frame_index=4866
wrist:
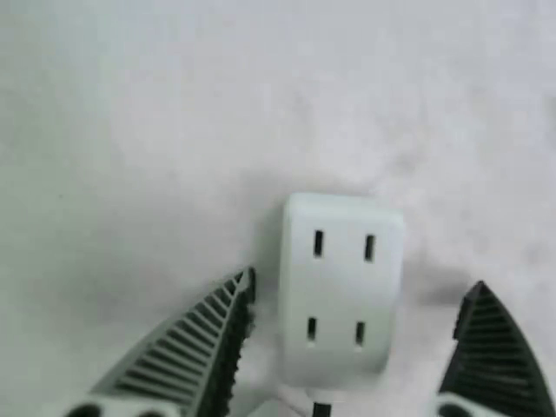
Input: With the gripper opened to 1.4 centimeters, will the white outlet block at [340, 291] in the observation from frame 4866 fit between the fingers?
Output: No
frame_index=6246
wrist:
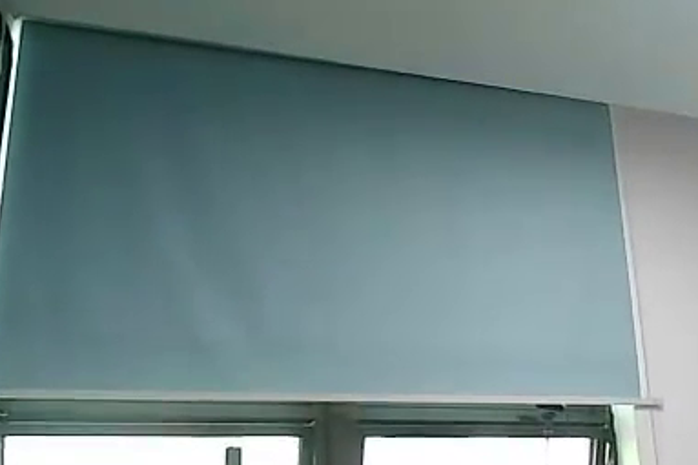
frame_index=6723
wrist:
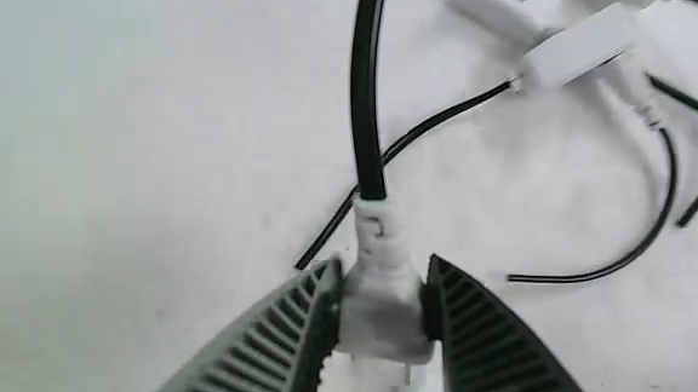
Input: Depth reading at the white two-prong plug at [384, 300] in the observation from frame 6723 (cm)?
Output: Maybe 11.8 centimeters.
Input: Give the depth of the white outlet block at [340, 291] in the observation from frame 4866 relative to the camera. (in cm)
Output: Close to 11.4 centimeters.
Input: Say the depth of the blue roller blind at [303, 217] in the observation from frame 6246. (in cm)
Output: 193.1 centimeters, roughly.
